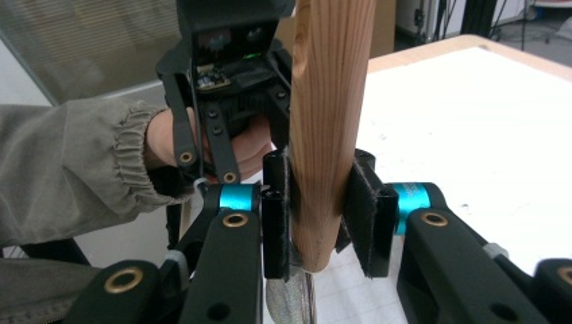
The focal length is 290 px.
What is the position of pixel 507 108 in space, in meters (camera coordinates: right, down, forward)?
(0.274, -0.065, 0.359)

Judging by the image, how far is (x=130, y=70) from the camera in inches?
90.46

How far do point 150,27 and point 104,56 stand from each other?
0.40m

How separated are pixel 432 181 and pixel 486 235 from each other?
0.07 m

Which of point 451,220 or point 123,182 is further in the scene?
point 123,182

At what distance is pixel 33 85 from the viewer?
2.12 m

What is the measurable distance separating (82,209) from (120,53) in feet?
7.74

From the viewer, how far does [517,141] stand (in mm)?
313

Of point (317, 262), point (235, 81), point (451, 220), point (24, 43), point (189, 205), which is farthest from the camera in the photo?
point (24, 43)

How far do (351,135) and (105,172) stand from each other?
26.9 centimetres

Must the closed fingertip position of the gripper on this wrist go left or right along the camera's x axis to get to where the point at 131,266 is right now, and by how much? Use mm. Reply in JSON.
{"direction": "left", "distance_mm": 38}

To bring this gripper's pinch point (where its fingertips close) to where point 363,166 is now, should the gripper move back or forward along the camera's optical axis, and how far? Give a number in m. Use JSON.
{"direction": "back", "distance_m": 0.023}

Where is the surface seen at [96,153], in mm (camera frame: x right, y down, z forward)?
(-179, -8, 274)

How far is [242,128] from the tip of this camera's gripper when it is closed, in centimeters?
11.9

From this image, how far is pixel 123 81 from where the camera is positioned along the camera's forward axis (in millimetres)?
2323

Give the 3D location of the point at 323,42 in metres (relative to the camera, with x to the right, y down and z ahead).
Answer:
(0.009, -0.028, 0.068)

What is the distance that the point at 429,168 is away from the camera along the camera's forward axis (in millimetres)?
307

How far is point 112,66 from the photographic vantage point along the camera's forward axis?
2.24 m

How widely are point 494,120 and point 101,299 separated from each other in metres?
0.41

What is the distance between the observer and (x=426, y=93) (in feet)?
1.38

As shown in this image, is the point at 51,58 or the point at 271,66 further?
the point at 51,58

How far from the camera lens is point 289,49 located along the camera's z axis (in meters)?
1.76

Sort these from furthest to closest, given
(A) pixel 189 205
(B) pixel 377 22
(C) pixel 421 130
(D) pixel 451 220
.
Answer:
(B) pixel 377 22 > (C) pixel 421 130 > (A) pixel 189 205 > (D) pixel 451 220

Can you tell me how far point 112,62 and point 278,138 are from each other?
2546 mm

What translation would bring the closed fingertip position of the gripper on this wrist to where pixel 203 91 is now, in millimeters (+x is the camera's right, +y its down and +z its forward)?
(-54, -45, 46)

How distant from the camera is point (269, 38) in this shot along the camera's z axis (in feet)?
0.56

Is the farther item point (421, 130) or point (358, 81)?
point (421, 130)
